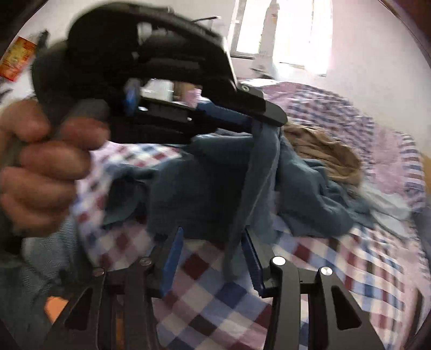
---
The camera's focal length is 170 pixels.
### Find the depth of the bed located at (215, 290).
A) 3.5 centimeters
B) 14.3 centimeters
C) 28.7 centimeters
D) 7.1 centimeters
B

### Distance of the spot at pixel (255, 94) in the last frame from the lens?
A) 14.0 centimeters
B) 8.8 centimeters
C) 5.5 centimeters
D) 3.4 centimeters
B

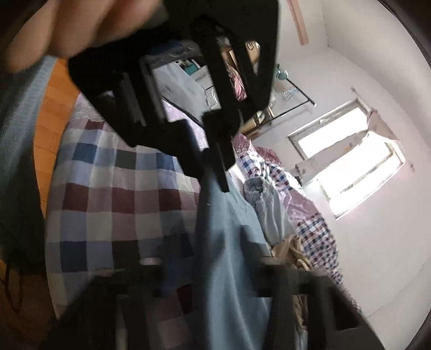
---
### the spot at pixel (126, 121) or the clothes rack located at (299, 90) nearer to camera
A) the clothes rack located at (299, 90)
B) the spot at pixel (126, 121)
B

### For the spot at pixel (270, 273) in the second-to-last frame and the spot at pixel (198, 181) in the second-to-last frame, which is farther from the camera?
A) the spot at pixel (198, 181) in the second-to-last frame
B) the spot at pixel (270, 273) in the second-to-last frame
A

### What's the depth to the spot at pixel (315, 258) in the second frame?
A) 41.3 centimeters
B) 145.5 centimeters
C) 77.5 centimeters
C

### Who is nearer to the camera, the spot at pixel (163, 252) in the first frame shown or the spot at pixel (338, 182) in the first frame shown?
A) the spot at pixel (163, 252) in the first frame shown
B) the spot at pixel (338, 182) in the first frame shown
A

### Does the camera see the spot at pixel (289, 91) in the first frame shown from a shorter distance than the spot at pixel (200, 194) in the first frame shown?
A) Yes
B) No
B

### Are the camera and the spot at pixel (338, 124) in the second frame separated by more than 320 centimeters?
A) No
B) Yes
A

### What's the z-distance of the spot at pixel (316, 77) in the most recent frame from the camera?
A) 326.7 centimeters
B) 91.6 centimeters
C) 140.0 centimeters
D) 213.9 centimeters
C

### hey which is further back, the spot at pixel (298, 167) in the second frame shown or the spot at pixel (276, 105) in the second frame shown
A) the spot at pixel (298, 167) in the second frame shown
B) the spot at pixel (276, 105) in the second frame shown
B

